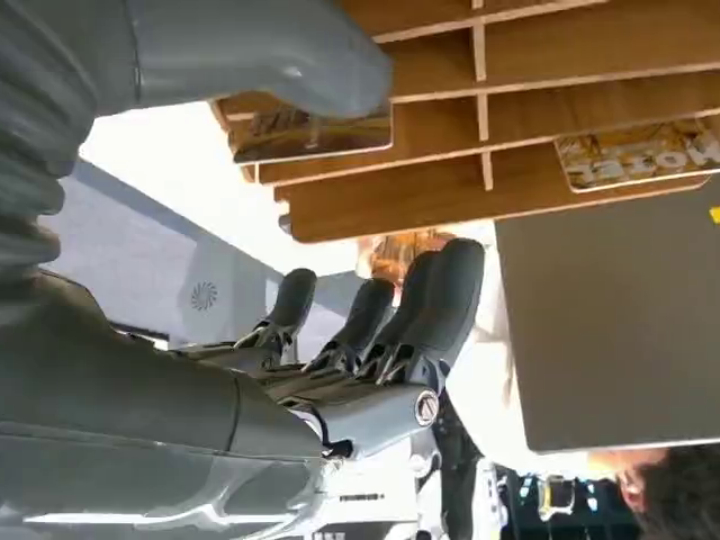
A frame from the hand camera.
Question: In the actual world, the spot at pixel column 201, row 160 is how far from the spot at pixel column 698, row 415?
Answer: 38.6 centimetres

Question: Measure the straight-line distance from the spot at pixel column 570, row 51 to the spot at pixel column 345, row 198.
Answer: 11.7 centimetres

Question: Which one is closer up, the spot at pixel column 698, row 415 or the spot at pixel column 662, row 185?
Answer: The spot at pixel column 662, row 185

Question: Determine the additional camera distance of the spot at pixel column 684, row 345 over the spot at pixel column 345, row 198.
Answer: 3.9 centimetres

